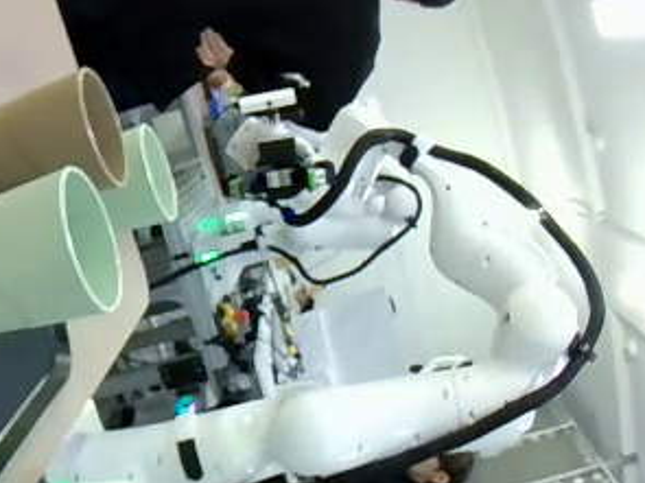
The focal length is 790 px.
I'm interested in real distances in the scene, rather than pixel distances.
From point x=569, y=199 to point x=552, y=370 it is 3.67 m.
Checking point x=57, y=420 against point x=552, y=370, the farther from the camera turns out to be point x=552, y=370.
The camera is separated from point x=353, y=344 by 2.64 m.
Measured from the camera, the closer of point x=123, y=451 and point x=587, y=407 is point x=123, y=451.
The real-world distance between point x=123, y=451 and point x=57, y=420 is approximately 0.34 m.
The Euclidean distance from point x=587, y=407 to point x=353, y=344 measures 2.75 m.
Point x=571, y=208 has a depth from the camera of 4.53 m.
